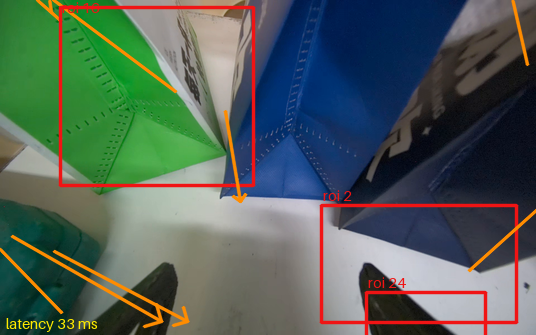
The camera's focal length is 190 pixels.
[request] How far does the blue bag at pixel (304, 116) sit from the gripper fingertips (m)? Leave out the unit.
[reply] 0.088
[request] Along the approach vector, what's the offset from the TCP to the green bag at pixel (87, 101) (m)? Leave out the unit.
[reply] 0.050
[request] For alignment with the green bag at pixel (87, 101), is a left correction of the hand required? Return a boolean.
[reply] True
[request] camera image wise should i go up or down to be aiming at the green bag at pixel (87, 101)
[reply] up
